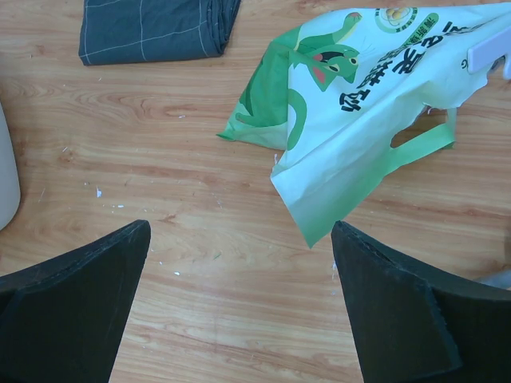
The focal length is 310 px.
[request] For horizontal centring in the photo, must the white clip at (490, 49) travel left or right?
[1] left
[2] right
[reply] 1
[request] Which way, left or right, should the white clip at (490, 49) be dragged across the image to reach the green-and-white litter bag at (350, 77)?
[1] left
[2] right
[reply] 1
